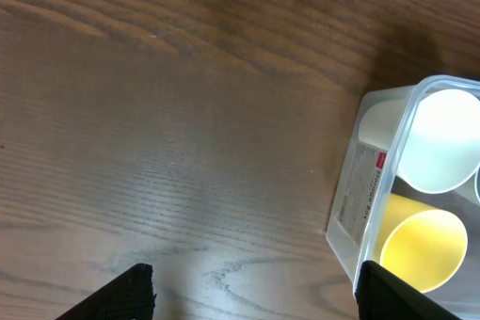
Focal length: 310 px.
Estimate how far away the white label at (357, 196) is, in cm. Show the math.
Physical size: about 7.7 cm
Opposite edges: (348, 233), (371, 148)
Size in pixels = sqrt((371 - 348)^2 + (233 - 148)^2) = 88 px
Depth = focal length * physical size / size in pixels = 310 * 7.7 / 88 = 27.1 cm
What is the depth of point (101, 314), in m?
0.07
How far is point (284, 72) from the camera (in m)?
0.28
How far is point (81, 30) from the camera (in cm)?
25.4
